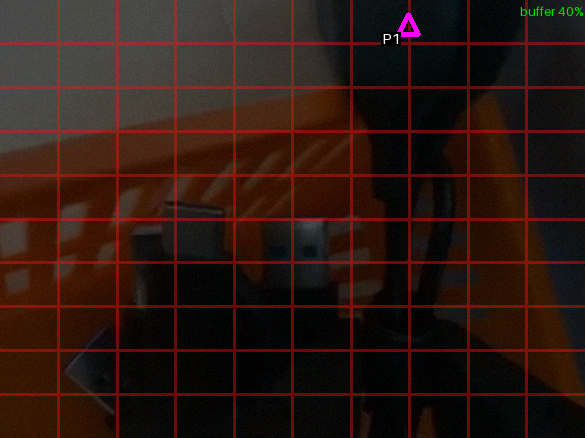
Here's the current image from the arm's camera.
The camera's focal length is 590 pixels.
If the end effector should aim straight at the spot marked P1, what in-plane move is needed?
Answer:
Right: 0 cm and up: 6 cm.
